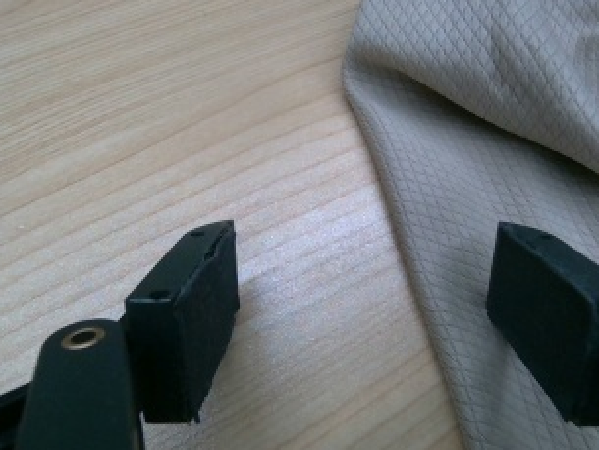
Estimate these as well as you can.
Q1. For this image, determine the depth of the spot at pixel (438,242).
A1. Roughly 11.3 centimeters from the viewpoint.

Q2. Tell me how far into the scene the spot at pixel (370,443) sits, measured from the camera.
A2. The camera is 9.1 centimeters from the spot at pixel (370,443).

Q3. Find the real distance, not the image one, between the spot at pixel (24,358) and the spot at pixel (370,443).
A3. ~8.3 centimeters

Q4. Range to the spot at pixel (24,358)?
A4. Estimated at 10.4 centimeters.

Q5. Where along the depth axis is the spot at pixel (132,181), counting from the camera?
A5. About 12.9 centimeters.

